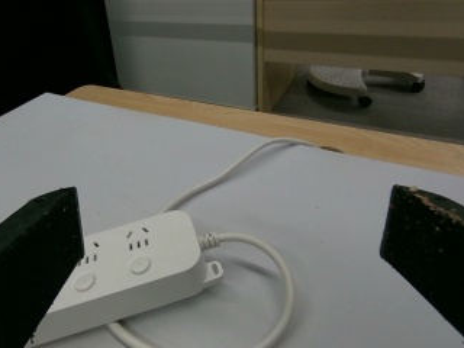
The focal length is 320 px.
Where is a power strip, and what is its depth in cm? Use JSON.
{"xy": [141, 270], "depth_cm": 22.5}
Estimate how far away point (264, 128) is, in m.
0.479
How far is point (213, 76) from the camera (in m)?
1.566
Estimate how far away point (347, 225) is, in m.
0.293
